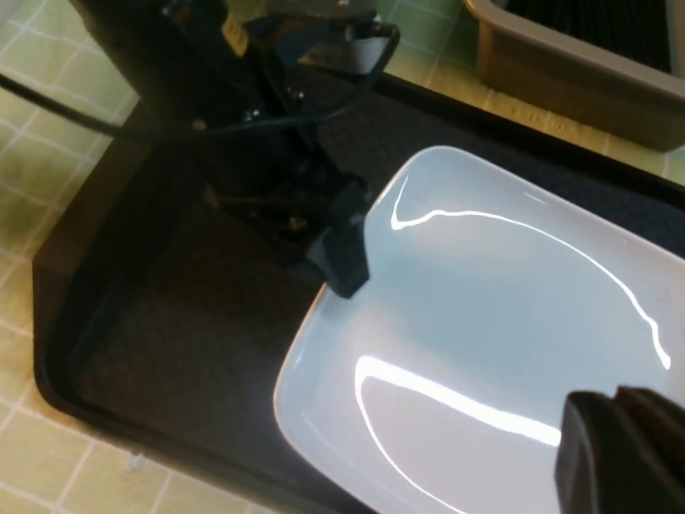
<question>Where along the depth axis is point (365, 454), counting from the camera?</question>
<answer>The depth is 14.9 in.</answer>
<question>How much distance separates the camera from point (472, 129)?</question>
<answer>The depth is 18.9 in.</answer>
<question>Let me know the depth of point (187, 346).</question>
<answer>15.7 in.</answer>
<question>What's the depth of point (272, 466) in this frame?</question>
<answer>The depth is 14.7 in.</answer>
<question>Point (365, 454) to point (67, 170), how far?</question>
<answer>About 10.6 in, straight-line.</answer>
